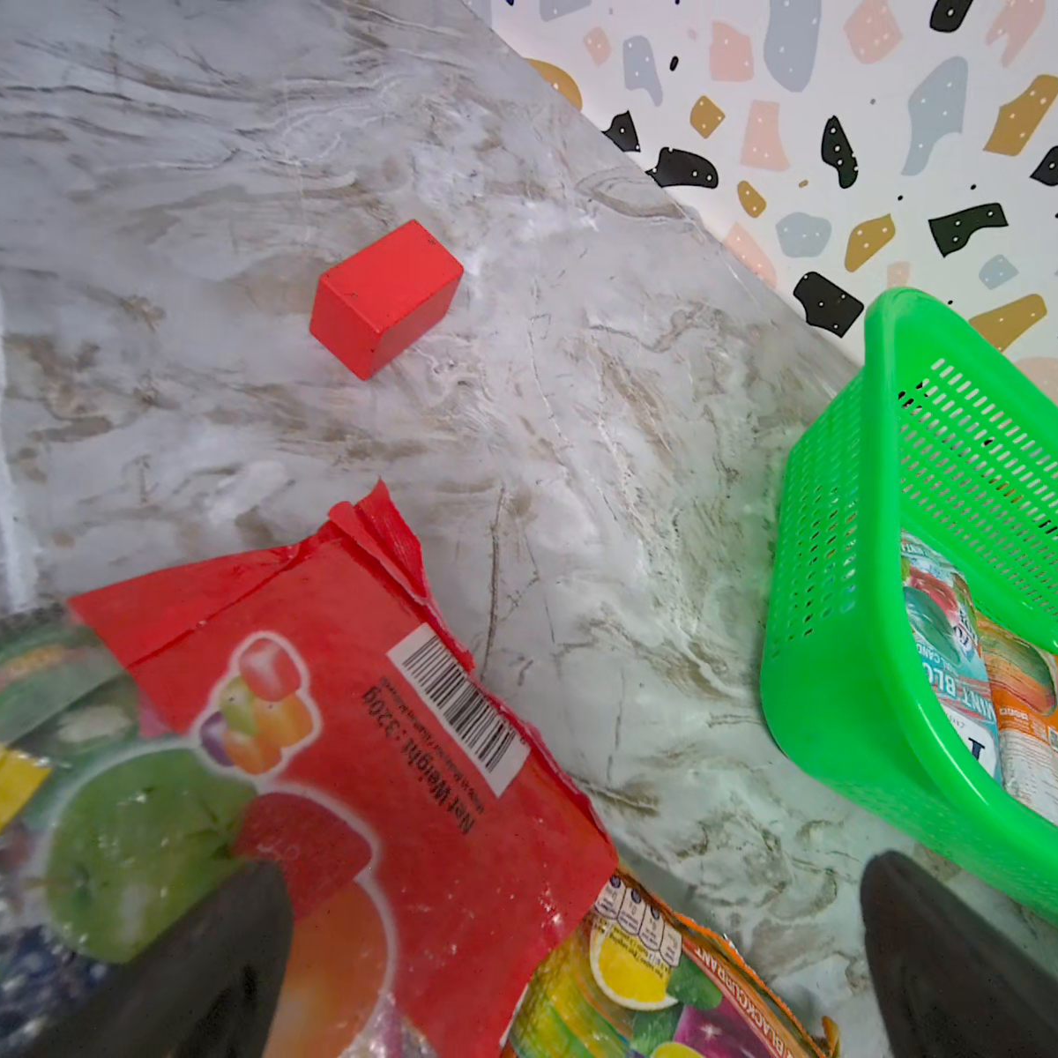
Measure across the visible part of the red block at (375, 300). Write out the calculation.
True size: about 6.0 cm
Edge pixels: (324, 344), (441, 246)
Size in pixels = sqrt((441 - 324)^2 + (344 - 246)^2) = 153 px
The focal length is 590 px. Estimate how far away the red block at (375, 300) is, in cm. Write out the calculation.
Distance from the camera = focal length * true size / size in pixels = 590 * 6.0 / 153 = 23.1 cm
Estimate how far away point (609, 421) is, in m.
0.30
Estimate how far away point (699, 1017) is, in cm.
17.9
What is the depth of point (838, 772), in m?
0.24
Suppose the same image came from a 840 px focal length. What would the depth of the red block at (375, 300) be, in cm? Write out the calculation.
Distance from the camera = focal length * true size / size in pixels = 840 * 6.0 / 153 = 32.9 cm
